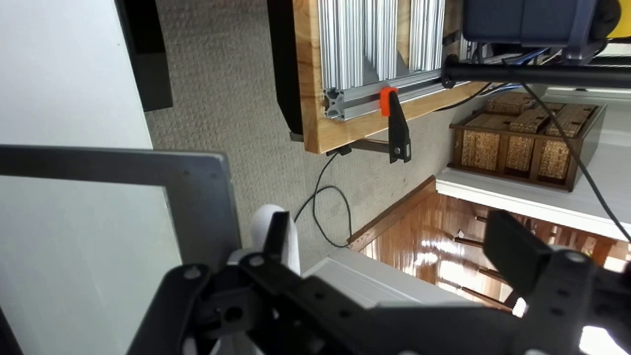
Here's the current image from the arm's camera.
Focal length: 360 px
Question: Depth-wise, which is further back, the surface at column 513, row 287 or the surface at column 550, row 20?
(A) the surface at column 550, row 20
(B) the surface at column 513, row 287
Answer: A

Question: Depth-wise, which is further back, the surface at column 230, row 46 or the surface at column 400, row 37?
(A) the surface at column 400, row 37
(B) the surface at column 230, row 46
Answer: B

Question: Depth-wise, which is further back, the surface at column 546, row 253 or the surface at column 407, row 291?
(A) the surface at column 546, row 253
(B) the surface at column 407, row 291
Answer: B

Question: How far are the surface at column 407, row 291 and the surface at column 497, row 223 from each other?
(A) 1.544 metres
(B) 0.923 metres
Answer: A

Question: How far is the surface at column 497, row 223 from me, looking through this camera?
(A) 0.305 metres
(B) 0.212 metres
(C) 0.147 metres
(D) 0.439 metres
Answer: C

